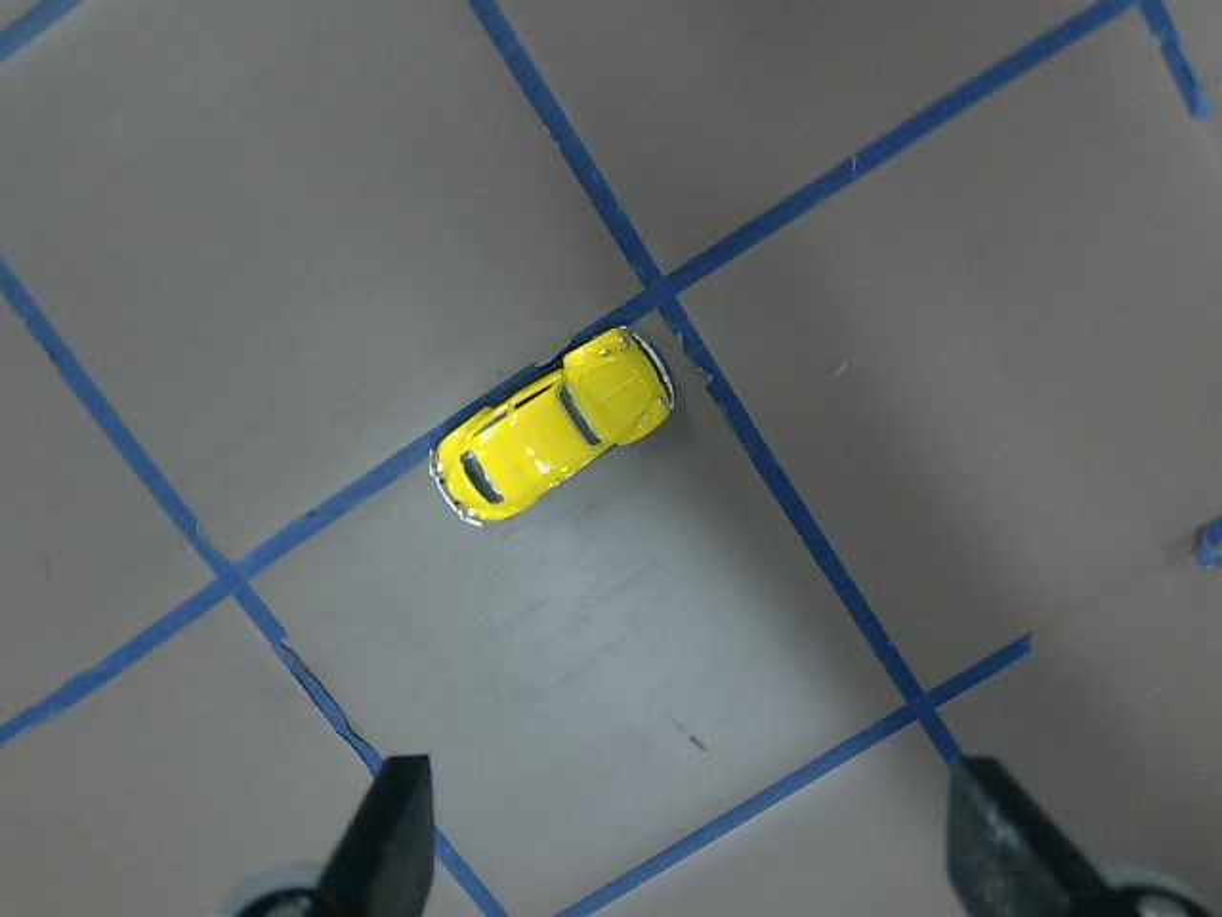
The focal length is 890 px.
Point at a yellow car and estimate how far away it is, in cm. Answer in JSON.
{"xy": [608, 396], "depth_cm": 37.6}
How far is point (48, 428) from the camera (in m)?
0.405
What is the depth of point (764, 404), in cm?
40.8
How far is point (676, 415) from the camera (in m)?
0.409
